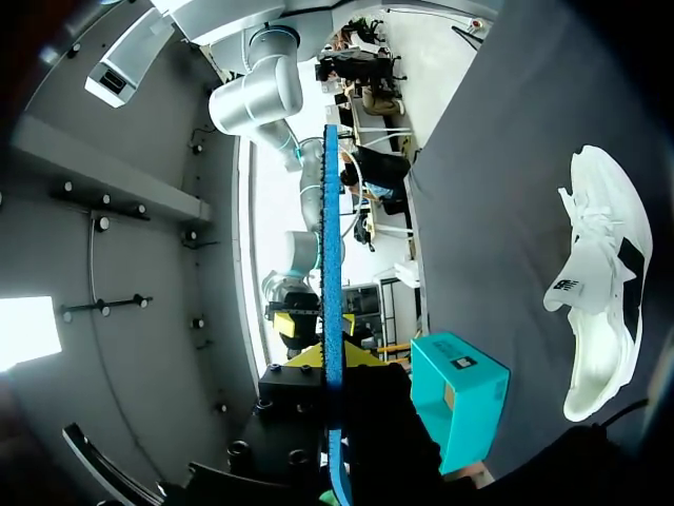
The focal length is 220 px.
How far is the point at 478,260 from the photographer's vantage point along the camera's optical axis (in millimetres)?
466

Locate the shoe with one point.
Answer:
(600, 286)

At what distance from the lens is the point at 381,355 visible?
8.613 feet

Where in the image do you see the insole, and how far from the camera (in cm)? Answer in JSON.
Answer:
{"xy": [334, 242], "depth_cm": 8.0}

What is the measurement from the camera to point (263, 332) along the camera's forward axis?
3235mm

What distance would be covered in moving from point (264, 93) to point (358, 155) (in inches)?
76.53

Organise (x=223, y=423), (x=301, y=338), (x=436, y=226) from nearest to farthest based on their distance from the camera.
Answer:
(x=301, y=338), (x=436, y=226), (x=223, y=423)

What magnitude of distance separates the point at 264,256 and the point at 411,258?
7.063 feet

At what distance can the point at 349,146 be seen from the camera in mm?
3002

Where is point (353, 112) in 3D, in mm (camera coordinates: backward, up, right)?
(-2746, 2134, 265)

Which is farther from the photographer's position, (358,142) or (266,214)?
(266,214)

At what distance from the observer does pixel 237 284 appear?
2.939m

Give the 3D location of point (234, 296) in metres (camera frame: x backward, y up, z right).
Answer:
(-2.991, -0.561, -1.474)

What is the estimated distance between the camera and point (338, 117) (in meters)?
2.933

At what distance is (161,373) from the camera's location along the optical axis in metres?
1.767

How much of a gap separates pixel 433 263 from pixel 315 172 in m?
0.536

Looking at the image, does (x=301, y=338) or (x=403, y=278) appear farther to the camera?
(x=403, y=278)

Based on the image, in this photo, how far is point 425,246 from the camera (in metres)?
0.846

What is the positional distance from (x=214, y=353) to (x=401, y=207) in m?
3.573
